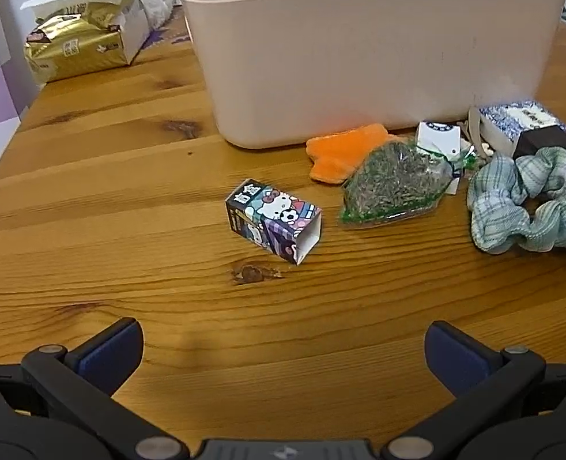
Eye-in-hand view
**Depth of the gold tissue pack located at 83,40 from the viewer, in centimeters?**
Looks like 41.1 cm.

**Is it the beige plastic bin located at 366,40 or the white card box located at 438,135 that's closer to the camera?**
The beige plastic bin is nearer.

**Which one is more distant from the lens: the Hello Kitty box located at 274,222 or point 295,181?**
Point 295,181 lies farther out.

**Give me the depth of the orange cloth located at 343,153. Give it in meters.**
0.258 m.

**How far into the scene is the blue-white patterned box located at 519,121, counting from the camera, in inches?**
It's roughly 10.6 in from the lens.

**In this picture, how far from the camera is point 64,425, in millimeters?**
Estimated at 62 mm.

